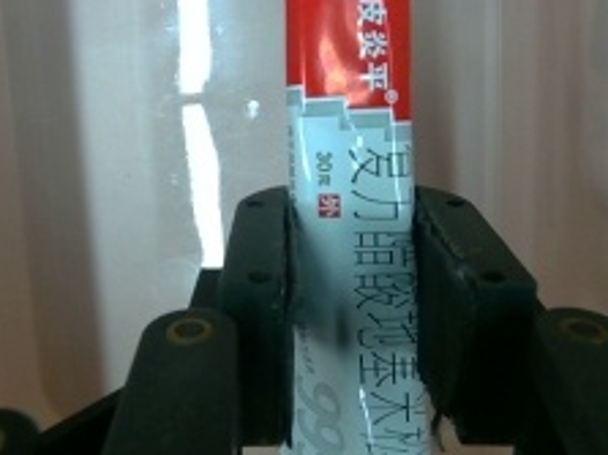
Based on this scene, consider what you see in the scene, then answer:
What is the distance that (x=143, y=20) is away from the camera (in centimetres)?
16.8

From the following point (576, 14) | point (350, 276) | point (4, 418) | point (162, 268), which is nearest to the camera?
point (4, 418)

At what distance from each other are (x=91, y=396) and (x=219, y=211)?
7.4cm

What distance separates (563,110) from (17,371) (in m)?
0.18

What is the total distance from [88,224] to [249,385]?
0.12 metres

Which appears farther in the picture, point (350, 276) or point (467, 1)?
point (467, 1)

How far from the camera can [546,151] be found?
0.17m

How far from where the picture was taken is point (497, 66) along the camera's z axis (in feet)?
0.54

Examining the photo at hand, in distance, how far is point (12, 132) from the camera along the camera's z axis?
0.580 ft

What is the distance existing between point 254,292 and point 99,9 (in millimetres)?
129

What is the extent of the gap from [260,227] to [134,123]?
0.10 m

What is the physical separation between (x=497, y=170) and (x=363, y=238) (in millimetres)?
90

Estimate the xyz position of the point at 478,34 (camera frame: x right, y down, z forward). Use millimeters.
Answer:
(49, -55, 163)

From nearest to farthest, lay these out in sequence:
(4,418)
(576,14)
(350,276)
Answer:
(4,418)
(350,276)
(576,14)

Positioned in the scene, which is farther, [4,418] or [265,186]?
[265,186]

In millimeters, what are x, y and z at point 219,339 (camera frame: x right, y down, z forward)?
(-10, 13, 70)

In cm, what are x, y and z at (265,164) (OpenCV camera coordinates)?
(-1.1, -1.9, 17.5)

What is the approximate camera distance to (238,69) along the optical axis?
0.17 meters

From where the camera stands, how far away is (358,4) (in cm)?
9.1

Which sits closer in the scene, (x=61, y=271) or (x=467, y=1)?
(x=467, y=1)

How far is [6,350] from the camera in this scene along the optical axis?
19.0cm

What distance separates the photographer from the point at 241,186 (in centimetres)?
17.6

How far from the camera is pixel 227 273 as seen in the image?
7.9 cm
